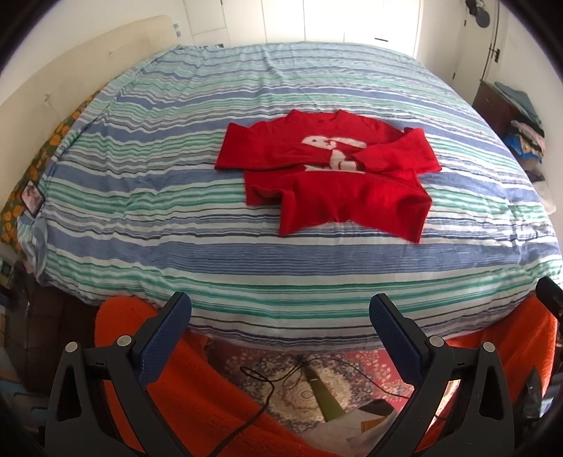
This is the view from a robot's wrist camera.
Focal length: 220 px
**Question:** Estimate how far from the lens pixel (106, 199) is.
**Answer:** about 44.3 cm

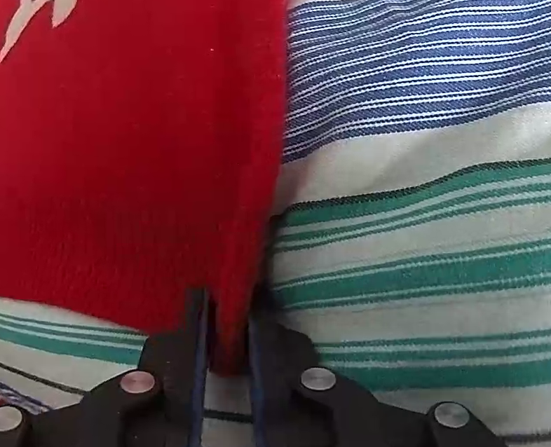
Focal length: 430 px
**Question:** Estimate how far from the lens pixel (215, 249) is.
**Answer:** about 12.7 cm

